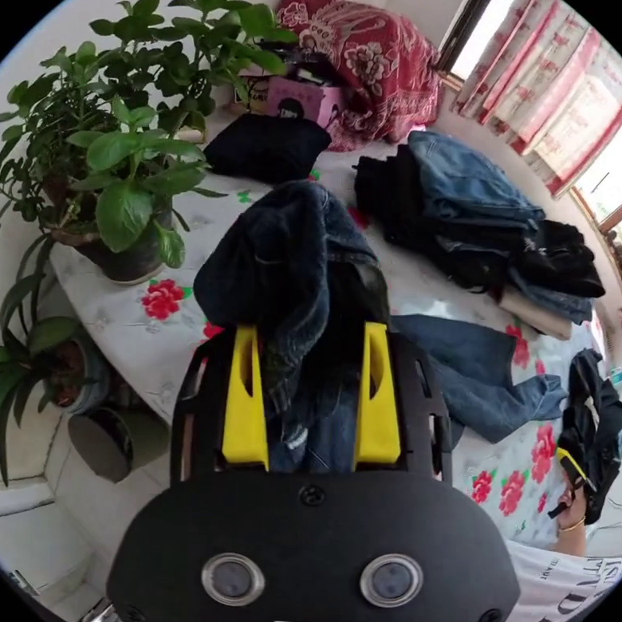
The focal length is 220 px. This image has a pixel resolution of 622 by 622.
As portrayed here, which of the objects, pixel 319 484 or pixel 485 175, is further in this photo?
pixel 485 175

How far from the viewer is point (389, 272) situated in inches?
19.21

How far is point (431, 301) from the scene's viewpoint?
0.486 m

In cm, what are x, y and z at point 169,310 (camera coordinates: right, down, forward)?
(-25.4, -0.3, 35.7)

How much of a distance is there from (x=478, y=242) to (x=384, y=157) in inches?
21.75

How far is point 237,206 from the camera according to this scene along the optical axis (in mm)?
482

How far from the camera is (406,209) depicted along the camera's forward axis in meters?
0.428

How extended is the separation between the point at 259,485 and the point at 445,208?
19.47 inches

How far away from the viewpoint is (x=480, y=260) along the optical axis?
0.454 meters

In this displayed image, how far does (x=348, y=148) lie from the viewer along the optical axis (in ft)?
2.290

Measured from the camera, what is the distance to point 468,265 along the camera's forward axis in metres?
0.463

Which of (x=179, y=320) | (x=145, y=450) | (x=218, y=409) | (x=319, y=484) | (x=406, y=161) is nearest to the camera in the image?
(x=319, y=484)

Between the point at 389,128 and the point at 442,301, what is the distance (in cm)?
76.7

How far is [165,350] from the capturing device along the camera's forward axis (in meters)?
0.328

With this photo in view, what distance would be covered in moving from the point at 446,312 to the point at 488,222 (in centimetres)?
23.8

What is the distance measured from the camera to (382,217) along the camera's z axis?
1.696 ft

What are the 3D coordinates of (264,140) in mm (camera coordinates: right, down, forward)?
(-128, -458, 499)

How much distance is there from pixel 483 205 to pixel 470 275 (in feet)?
0.602

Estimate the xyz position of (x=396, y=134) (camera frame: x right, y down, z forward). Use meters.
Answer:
(0.362, -0.769, 0.756)

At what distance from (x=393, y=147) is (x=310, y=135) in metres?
0.513

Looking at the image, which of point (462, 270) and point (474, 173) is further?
point (462, 270)

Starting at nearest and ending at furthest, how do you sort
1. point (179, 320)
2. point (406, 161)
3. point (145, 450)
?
point (179, 320) < point (406, 161) < point (145, 450)
